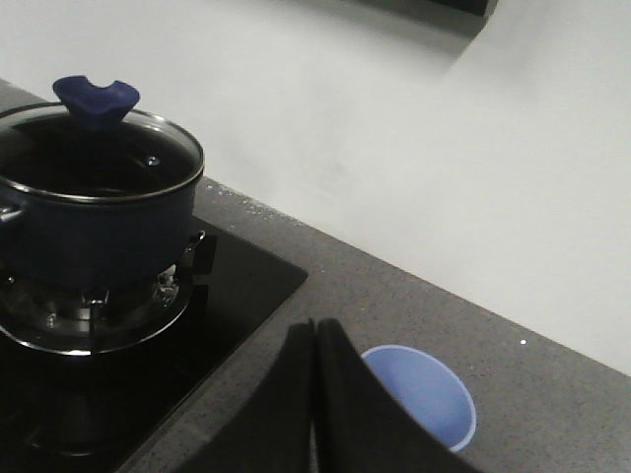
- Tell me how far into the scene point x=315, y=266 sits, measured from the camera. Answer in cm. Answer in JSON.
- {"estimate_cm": 58.0}
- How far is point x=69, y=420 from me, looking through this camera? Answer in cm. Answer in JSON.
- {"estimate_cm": 35.2}
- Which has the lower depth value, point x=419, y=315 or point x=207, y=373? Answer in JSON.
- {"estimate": "point x=207, y=373"}
